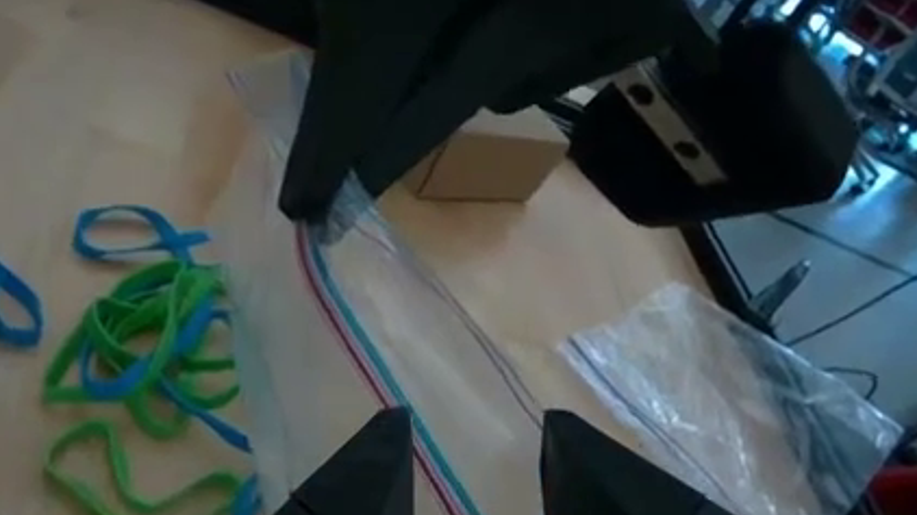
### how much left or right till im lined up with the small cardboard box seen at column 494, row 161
Approximately 46 millimetres to the right.

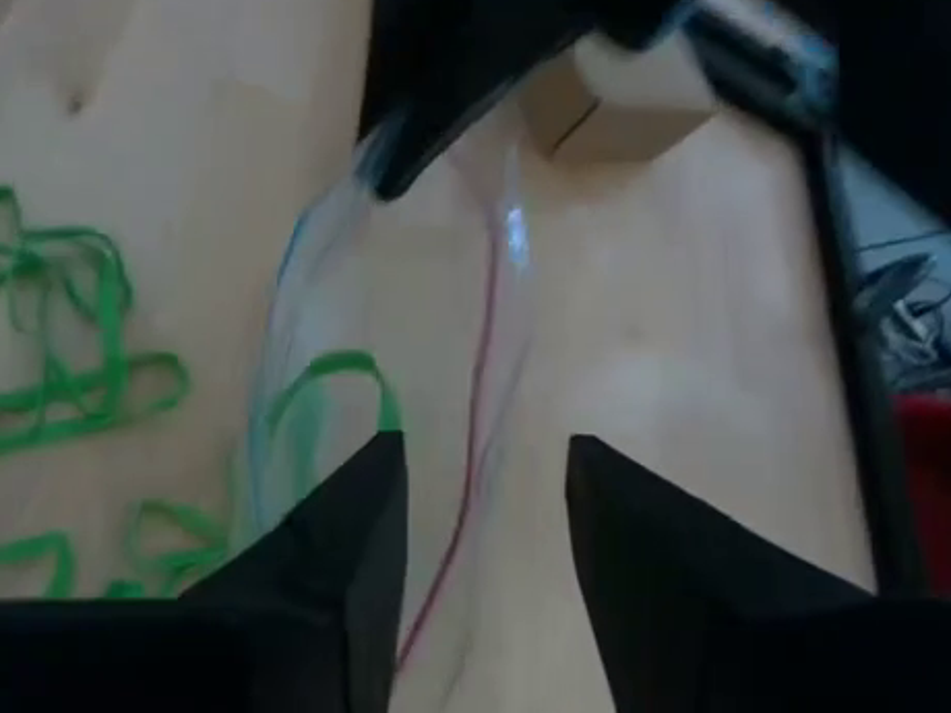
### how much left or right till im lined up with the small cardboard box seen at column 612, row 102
Approximately 94 millimetres to the right.

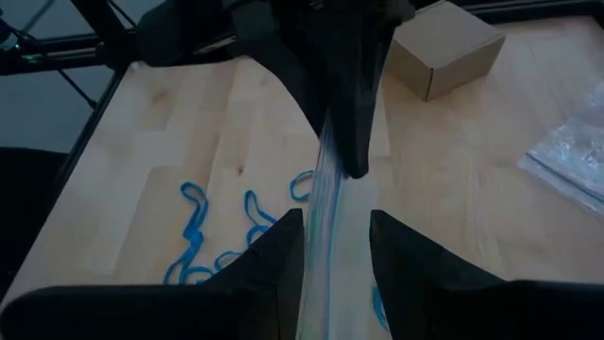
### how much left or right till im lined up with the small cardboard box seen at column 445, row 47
Approximately 156 millimetres to the right.

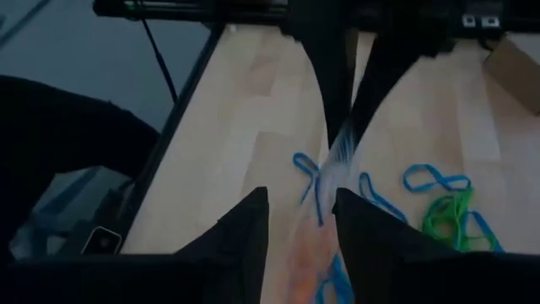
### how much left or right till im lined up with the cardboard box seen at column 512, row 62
Approximately 307 millimetres to the right.

